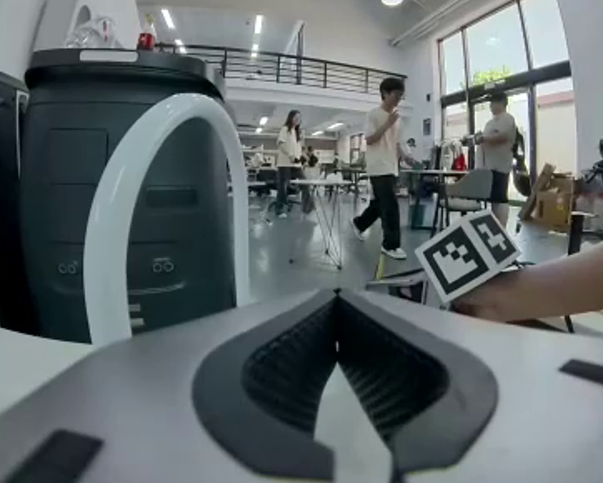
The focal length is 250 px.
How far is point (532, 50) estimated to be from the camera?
97.37 inches

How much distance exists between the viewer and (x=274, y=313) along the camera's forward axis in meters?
0.09

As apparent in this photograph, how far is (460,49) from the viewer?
3782mm

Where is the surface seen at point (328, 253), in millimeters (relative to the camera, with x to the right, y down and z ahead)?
(241, 115, 2267)

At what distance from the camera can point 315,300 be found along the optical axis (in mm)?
105

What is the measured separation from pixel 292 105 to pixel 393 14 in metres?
3.71

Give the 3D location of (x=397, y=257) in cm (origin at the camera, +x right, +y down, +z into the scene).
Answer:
(82.9, 16.3, 215.3)

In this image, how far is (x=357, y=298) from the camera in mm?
104

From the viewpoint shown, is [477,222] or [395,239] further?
[395,239]

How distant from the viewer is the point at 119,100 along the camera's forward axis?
0.44 m

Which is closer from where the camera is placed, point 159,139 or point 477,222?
point 159,139

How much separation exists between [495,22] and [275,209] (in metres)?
5.72

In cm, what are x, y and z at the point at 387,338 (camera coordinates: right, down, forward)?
(2.7, 3.3, 8.1)

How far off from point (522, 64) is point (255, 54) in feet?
18.10

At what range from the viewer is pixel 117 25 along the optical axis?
5.004 ft

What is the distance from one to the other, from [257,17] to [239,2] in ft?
1.79

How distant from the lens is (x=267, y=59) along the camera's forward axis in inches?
180.63

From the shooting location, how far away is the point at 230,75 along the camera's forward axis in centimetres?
453.2

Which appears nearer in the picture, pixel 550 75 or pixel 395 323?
pixel 395 323

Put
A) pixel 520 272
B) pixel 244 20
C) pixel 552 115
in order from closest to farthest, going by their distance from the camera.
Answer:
pixel 520 272
pixel 552 115
pixel 244 20

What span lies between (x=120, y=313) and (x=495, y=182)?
2.65m

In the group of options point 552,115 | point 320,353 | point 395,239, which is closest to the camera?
point 320,353

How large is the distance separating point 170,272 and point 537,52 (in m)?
5.70
